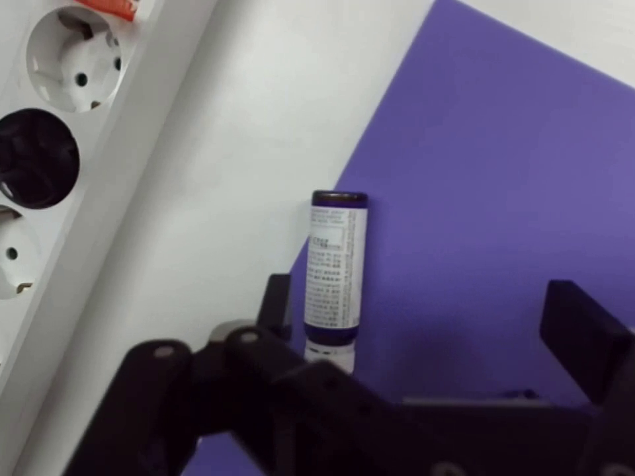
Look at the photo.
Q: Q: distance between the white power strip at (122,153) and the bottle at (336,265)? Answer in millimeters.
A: About 102 millimeters, straight-line.
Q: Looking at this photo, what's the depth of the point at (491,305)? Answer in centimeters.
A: Close to 21.2 centimeters.
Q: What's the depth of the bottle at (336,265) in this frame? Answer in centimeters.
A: Looks like 20.1 centimeters.
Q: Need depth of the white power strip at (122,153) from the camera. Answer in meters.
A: Roughly 0.208 meters from the viewpoint.
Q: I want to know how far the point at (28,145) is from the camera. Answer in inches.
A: It's 7.3 inches away.
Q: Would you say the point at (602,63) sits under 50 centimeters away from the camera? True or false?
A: true
